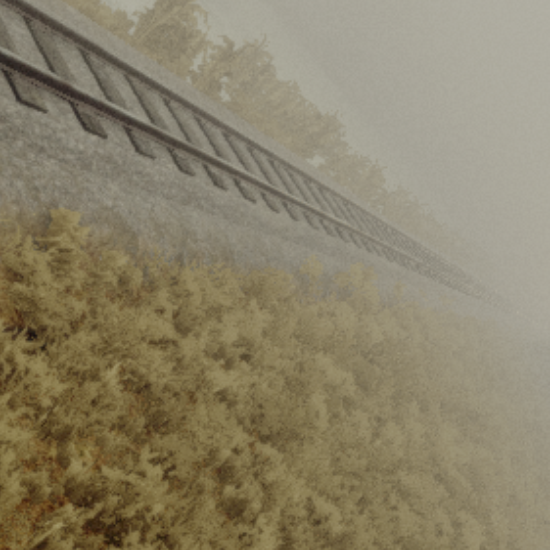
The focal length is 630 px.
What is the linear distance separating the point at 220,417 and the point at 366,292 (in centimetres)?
790

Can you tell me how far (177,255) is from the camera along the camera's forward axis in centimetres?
815

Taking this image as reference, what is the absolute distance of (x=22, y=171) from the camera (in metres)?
6.30

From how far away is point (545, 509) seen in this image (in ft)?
52.2

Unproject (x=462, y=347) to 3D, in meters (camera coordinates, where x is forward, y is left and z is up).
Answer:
(21.10, -6.37, -2.47)

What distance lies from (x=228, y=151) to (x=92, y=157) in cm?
499

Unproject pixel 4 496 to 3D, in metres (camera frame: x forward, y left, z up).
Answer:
(3.99, 1.72, -1.42)

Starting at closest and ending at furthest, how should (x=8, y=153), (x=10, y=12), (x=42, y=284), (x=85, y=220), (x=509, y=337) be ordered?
(x=42, y=284) < (x=8, y=153) < (x=85, y=220) < (x=10, y=12) < (x=509, y=337)

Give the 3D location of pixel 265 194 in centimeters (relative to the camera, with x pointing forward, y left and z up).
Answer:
(1220, 18, 155)

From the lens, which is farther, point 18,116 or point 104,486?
point 18,116

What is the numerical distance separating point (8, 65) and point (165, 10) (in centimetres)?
743

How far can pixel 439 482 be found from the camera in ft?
38.8

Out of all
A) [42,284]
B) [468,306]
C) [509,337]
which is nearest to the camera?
[42,284]

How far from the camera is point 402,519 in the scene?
27.6ft

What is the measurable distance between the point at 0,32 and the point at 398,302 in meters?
12.7

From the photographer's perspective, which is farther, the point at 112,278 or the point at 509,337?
the point at 509,337

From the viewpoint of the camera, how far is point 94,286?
20.8ft

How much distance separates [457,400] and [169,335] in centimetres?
1061

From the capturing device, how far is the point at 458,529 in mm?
10542

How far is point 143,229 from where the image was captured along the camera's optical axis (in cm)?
766

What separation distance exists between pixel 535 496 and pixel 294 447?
11.3 metres

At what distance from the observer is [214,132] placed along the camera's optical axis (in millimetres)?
12351
